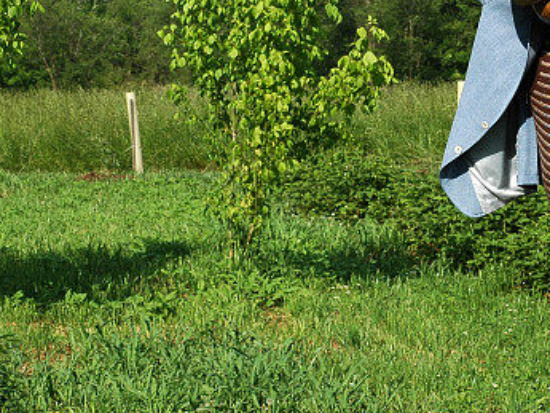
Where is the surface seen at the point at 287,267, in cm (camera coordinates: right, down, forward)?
(9, 44, 1878)

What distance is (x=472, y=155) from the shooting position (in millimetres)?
8194

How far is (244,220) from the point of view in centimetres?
1853

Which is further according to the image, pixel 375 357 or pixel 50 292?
pixel 50 292

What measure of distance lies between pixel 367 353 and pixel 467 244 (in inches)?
196

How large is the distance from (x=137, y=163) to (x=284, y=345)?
19571mm

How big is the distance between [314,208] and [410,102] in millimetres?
12786

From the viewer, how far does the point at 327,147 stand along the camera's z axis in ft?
61.1

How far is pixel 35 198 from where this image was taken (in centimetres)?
2777

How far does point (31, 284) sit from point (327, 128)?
7.95 feet

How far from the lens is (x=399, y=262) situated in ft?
65.1

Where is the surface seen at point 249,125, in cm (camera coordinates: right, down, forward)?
(-17, -55, 1766)

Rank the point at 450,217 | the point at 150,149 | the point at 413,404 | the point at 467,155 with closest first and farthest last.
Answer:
the point at 467,155 < the point at 413,404 < the point at 450,217 < the point at 150,149

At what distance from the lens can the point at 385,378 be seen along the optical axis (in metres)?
13.8

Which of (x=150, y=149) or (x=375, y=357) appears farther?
(x=150, y=149)

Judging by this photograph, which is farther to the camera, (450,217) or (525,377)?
(450,217)

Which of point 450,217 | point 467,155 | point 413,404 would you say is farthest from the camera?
point 450,217

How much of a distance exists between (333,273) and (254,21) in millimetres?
2118

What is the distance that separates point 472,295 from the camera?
17.4m

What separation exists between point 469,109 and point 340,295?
31.1ft

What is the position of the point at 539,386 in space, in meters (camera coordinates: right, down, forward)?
(1.39, 0.94, 13.65)

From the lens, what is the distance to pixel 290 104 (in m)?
18.0

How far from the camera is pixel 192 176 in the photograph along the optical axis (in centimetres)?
3093
